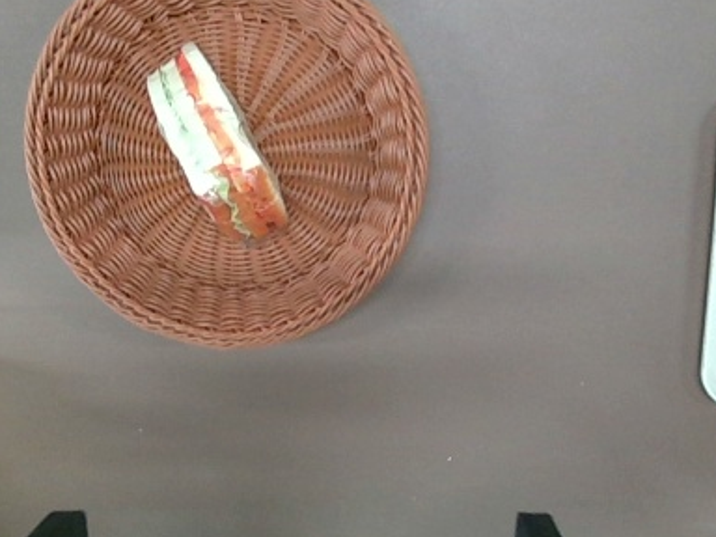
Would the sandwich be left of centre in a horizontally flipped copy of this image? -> no
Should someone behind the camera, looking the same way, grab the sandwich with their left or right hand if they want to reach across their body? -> right
